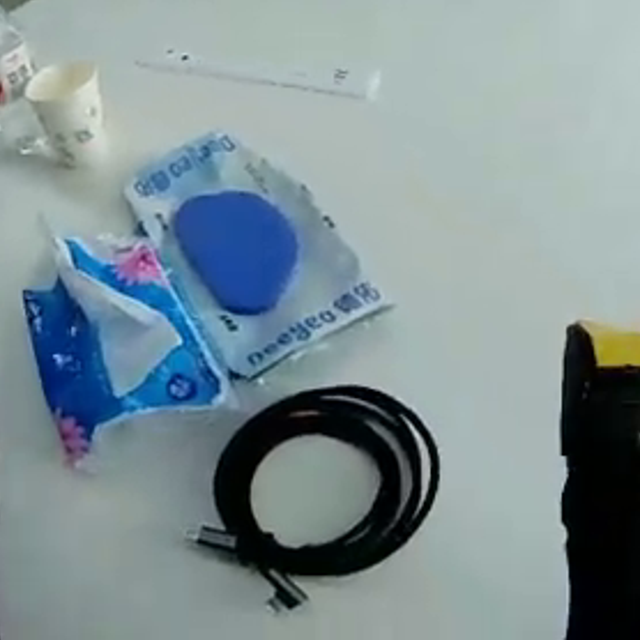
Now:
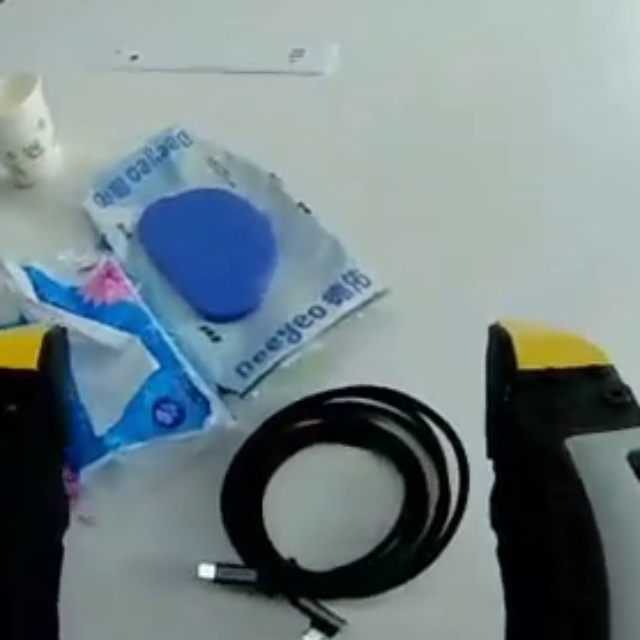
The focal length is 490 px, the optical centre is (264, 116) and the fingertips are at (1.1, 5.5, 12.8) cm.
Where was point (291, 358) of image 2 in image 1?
[298, 353]
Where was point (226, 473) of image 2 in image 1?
[224, 449]
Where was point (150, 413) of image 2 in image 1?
[165, 385]
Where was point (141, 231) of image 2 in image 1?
[176, 223]
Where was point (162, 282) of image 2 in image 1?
[190, 270]
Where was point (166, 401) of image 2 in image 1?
[181, 377]
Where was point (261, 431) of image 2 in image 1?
[260, 416]
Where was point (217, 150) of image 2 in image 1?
[255, 158]
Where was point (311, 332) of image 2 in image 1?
[320, 333]
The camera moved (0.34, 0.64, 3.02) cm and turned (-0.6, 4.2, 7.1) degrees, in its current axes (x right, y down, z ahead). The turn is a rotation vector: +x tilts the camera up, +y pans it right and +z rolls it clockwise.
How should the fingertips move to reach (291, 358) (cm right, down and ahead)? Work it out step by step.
Same point in image 1: (298, 353)
Lens distortion: noticeable, but triangulation still works here
With the camera's turn undone = (298, 353) rotated by (0.6, -4.2, -7.1) degrees = (290, 342)
Shift in y = 342 − 358 = -16 px
Pixels from centre = 342 − 116 = 226 px
Depth = (focal length × move down − pixels from centre × move ahead) / shift = (490 × 0.64 − 226 × 3.02) / (-16) = (313.6 − 682.52) / (-16) = -368.92 / (-16) = 23.1 cm
Right of the camera ≈ 1.4 cm
Down from the camera ≈ 12.5 cm
From the fingertips = (right, down, depth) − fingertips = (1.4, 12.5, 23.1) − (1.1, 5.5, 12.8) = (0.3, 7.0, 10.3) cm
Between the fingers? no
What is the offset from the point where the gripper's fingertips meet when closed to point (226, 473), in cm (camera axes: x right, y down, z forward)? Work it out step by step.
Same point in image 1: (224, 449)
Lens distortion: too large to triangulate
Depth by eye ≈ 19.3 cm
Right of the camera ≈ -1.9 cm
Down from the camera ≈ 17.5 cm
From the fingertips = (right, down, depth) − fingertips = (-1.9, 17.5, 19.3) − (1.1, 5.5, 12.8) = (-3.0, 12.0, 6.5) cm
Between the fingers? no
